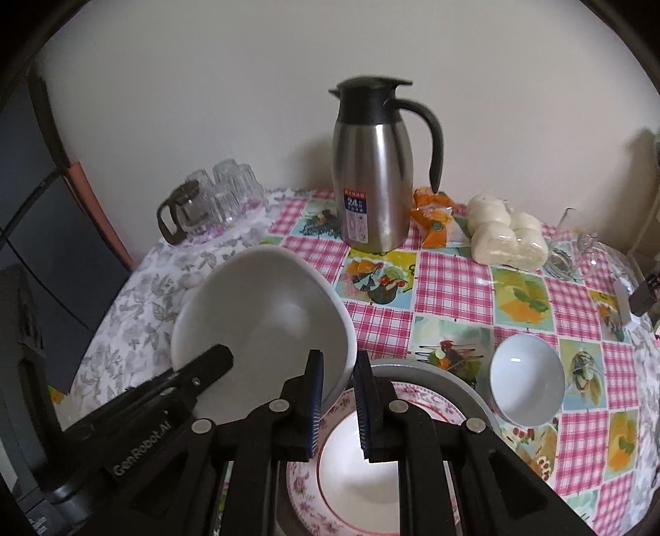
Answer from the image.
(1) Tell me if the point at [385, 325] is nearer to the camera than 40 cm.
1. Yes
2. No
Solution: 1
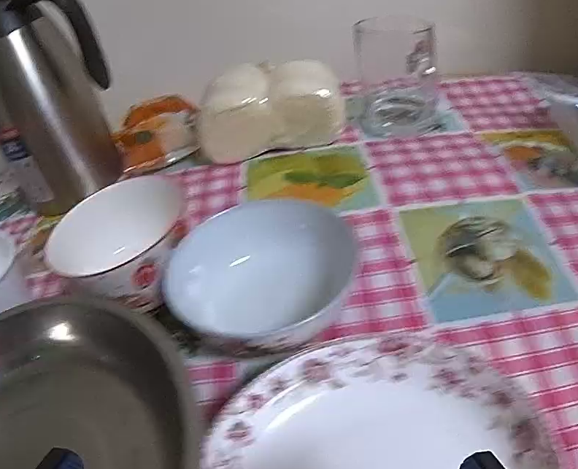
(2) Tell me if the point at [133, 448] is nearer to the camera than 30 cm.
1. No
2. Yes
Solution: 2
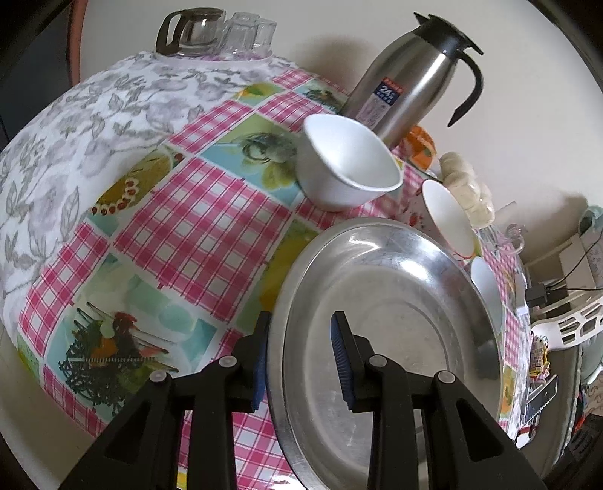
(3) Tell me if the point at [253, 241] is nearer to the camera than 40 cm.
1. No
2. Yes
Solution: 2
